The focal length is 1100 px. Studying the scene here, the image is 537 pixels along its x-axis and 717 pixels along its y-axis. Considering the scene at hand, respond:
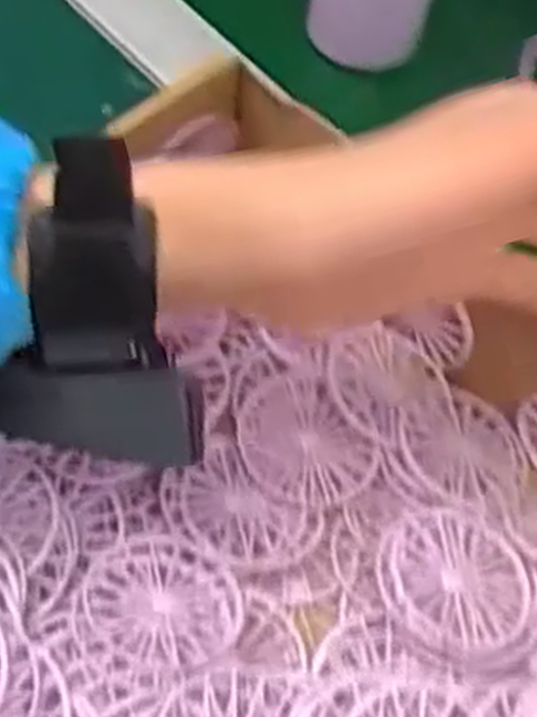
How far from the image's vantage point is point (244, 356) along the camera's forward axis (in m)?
0.412

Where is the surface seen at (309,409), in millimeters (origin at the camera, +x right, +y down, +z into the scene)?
(15, 19, 404)

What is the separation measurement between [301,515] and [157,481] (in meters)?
0.051

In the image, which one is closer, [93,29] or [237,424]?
[237,424]

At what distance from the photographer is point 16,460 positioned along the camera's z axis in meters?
0.371

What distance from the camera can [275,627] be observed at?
36.6 cm

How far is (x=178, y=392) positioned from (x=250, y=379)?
0.311 ft

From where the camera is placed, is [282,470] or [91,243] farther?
[282,470]

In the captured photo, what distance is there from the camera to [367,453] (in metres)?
0.395

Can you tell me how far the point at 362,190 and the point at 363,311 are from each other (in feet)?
0.137

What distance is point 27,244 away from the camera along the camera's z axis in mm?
298

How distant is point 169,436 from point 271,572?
83mm

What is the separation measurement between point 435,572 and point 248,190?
14.6 cm

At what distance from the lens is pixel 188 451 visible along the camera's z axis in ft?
1.059

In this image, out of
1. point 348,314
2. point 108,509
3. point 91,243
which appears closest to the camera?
point 91,243

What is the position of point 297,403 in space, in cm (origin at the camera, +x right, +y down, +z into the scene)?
(1.0, 1.7, 40.5)

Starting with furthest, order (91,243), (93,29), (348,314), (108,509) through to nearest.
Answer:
(93,29)
(108,509)
(348,314)
(91,243)

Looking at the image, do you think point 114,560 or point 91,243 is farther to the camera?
point 114,560

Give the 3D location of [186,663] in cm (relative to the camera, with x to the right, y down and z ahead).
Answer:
(-2.6, 9.4, 33.9)

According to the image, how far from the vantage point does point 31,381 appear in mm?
322

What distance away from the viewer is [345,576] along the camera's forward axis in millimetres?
384

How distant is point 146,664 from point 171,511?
0.059m

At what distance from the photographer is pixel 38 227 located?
0.298 metres
